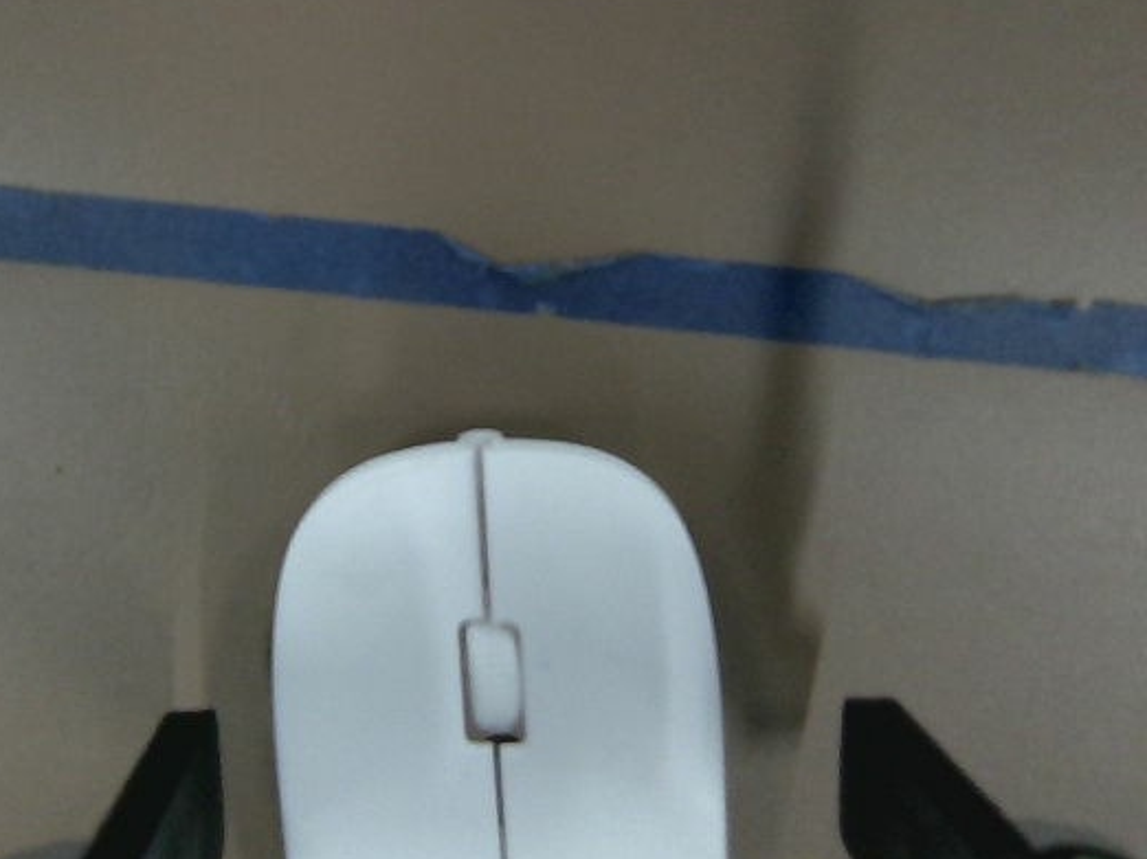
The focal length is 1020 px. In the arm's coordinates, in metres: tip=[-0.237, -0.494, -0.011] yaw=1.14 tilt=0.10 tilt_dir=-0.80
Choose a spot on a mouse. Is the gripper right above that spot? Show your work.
Mouse: at (499, 697)
Spot straight below the gripper: (523, 725)
Gap right in the image ≈ -0.004 m
Gap up in the image ≈ 0.023 m
Image right, in the arm's axes = (cos(yaw), sin(yaw)) = (cos(1.14), sin(1.14)) = (0.418, 0.909)
Image up, in the arm's axes = (-sin(yaw), cos(yaw)) = (-0.909, 0.418)
Move = gap right × image right + gap up × image up = -0.004 × (0.418, 0.909) + 0.023 × (-0.909, 0.418) = (-0.023, 0.006) m
Target = tip + move = (-0.237, -0.494) + (-0.023, 0.006) = (-0.260, -0.488) m
Distance to move = √((-0.023)² + 0.006²) = 0.024 m
Lined up (within 0.02 m)? 0.024 ≥ 0.02, so no
